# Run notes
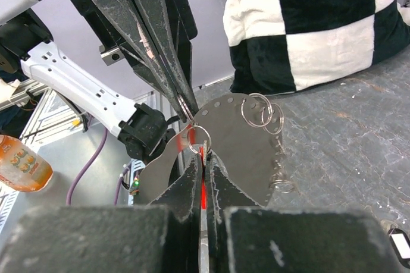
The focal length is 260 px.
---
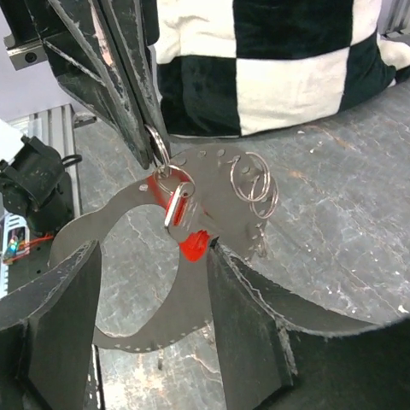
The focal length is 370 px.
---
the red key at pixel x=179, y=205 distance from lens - 15.3 cm
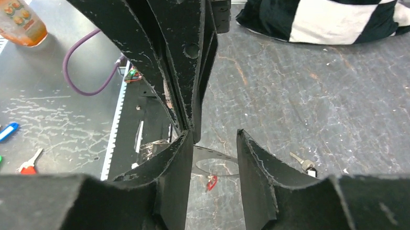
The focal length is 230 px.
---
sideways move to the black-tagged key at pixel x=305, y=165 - 17.7 cm right
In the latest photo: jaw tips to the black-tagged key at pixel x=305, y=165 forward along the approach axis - 11.6 cm
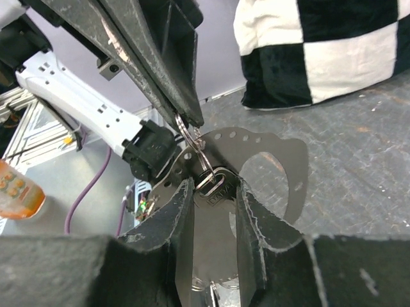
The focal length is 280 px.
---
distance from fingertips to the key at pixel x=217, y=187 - 0.8 cm
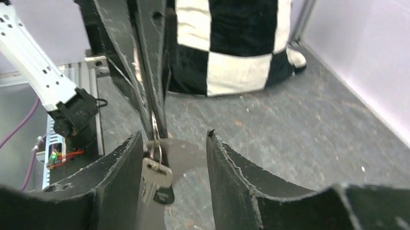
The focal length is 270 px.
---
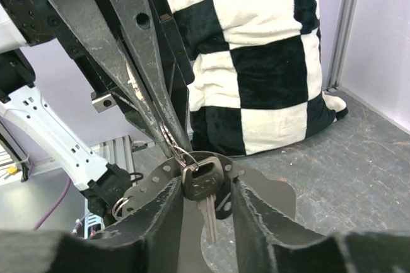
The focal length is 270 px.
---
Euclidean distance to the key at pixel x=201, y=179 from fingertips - 0.4 cm
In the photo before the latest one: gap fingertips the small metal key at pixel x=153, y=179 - 4.8 cm
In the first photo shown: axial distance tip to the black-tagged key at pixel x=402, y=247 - 0.9 cm
